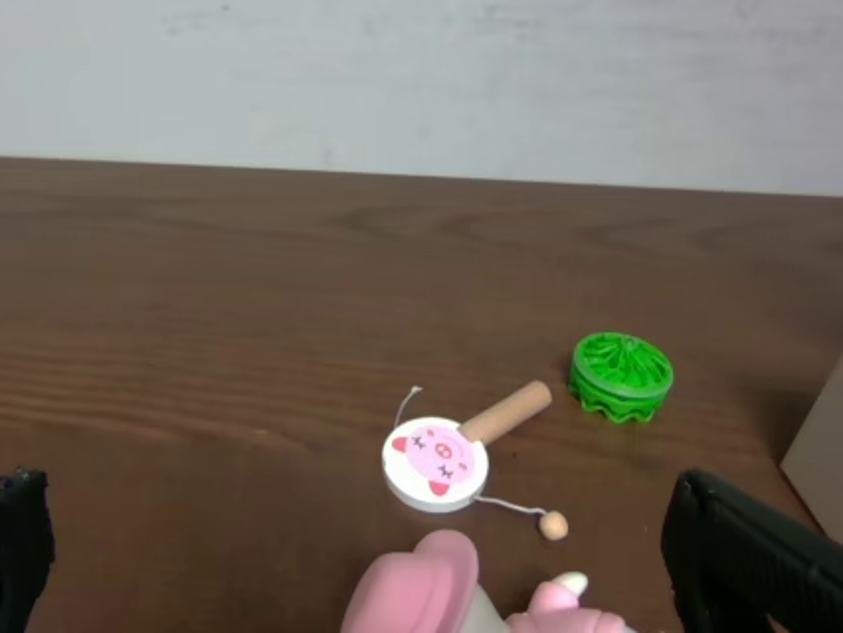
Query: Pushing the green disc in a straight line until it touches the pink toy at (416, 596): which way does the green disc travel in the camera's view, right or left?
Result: Left
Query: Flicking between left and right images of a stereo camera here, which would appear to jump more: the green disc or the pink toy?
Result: The pink toy
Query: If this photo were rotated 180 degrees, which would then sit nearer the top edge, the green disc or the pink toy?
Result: The pink toy
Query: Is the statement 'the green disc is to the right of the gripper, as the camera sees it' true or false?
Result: True
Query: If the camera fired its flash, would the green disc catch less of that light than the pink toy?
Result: Yes
